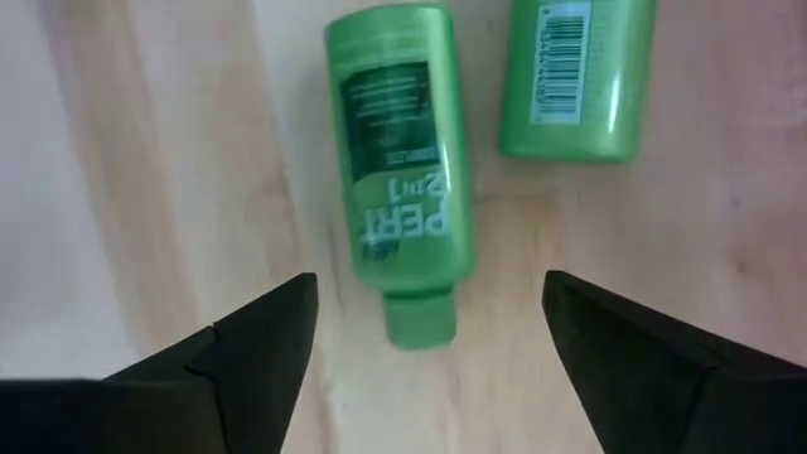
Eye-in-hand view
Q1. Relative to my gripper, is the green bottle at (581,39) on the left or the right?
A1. right

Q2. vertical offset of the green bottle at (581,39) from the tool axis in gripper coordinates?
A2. up by 6.4 centimetres

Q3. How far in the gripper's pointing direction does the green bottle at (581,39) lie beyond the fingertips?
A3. 2.0 centimetres

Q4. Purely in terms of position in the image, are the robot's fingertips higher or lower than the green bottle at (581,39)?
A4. lower

